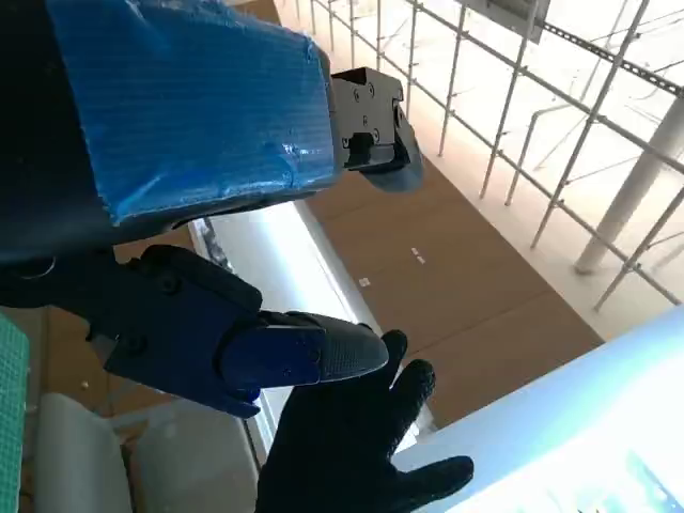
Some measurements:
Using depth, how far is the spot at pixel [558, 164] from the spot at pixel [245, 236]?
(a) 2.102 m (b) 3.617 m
(a) 2.102 m

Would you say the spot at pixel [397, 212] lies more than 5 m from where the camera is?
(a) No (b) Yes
(a) No

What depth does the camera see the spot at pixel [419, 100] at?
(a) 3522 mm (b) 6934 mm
(a) 3522 mm

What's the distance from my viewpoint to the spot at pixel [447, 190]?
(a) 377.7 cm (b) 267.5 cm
(b) 267.5 cm

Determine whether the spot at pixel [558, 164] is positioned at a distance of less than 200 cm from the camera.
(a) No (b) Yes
(a) No

